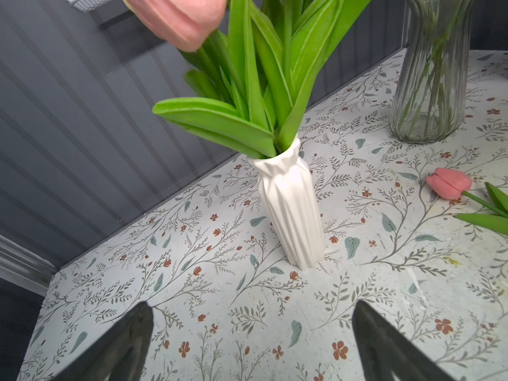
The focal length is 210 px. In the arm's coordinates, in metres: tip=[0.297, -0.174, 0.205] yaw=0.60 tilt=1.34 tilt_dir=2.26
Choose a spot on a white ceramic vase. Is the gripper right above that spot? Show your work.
White ceramic vase: pixel (285, 184)
Going straight down, the gripper lands: below the image
Gap right in the image ≈ 0.021 m
Gap up in the image ≈ 0.120 m
Image right, in the arm's axes = (cos(yaw), sin(yaw)) = (cos(0.60), sin(0.60)) = (0.825, 0.565)
Image up, in the arm's axes = (-sin(yaw), cos(yaw)) = (-0.565, 0.825)
Move = gap right × image right + gap up × image up = 0.021 × (0.825, 0.565) + 0.120 × (-0.565, 0.825) = (-0.050, 0.111) m
New position = tip + move = (0.297, -0.174) + (-0.050, 0.111) = (0.247, -0.063) m
Distance to move = √((-0.050)² + 0.111²) = 0.122 m
Lined up (within 0.02 m)? 0.122 ≥ 0.02, so no
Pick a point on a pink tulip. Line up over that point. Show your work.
Pink tulip: pixel (450, 181)
Going straight down, the gripper lands: below the image
Gap right in the image ≈ 0.217 m
Gap up in the image ≈ 0.177 m
Image right, in the arm's axes = (cos(yaw), sin(yaw)) = (cos(0.60), sin(0.60)) = (0.825, 0.565)
Image up, in the arm's axes = (-sin(yaw), cos(yaw)) = (-0.565, 0.825)
Move = gap right × image right + gap up × image up = 0.217 × (0.825, 0.565) + 0.177 × (-0.565, 0.825) = (0.079, 0.269) m
New position = tip + move = (0.297, -0.174) + (0.079, 0.269) = (0.376, 0.095) m
Distance to move = √(0.079² + 0.269²) = 0.280 m
Lined up to begin with (within 0.02 m)? 0.280 ≥ 0.02, so no
